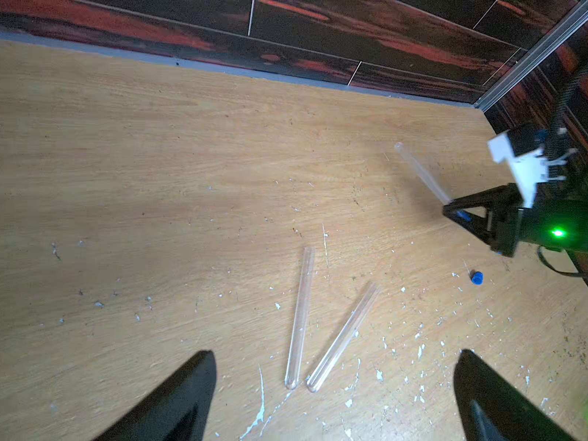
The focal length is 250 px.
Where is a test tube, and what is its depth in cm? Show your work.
Pixel: (330, 359)
Opposite edges: (310, 390), (377, 284)
Size in the image = √((377 − 310)² + (390 − 284)²) = 125 px
True size ≈ 15.0 cm
Distance = focal length × true size / size in the image = 250 × 15.0 / 125 = 30.0 cm
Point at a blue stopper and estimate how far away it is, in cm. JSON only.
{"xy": [477, 276], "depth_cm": 44.3}
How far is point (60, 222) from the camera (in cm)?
23.7
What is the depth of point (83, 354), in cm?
20.9
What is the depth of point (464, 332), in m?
0.391
